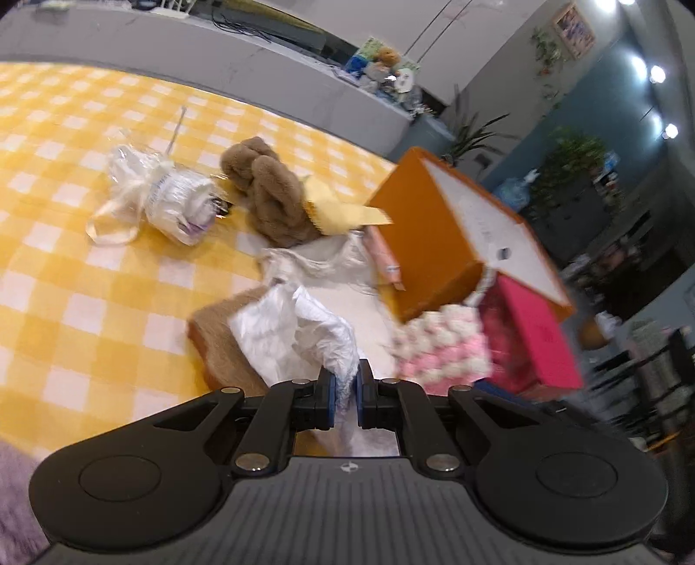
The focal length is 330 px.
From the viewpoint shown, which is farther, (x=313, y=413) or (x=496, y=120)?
(x=496, y=120)

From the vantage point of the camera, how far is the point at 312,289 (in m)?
0.29

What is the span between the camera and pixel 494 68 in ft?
5.19

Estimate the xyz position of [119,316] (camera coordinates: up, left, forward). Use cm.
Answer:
(-1.8, 15.2, 17.5)

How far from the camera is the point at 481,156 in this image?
219.6 cm

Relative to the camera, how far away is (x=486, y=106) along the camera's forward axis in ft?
6.00

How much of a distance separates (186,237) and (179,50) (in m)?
1.52

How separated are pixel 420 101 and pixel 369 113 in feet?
1.47

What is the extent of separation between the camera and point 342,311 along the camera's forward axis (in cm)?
29.1

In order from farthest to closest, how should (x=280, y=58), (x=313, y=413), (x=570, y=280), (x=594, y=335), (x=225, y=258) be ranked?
1. (x=570, y=280)
2. (x=594, y=335)
3. (x=280, y=58)
4. (x=225, y=258)
5. (x=313, y=413)

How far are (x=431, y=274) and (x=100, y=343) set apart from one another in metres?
0.29

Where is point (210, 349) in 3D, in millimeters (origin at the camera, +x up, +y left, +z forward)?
(-36, 84, 184)

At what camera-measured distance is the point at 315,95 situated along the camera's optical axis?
1432mm

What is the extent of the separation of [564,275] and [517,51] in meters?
2.51

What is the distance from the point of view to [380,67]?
1.45 meters

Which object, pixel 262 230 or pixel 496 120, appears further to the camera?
pixel 496 120

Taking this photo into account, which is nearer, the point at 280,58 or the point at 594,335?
the point at 280,58

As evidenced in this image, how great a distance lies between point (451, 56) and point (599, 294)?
14.481ft

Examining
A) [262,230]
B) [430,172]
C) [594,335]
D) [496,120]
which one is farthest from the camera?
[594,335]

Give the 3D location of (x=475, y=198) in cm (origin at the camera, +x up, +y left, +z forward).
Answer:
(14.2, -19.6, 46.5)

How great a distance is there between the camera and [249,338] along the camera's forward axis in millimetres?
174

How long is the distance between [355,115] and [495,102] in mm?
1063

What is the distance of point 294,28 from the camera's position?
4.231 feet
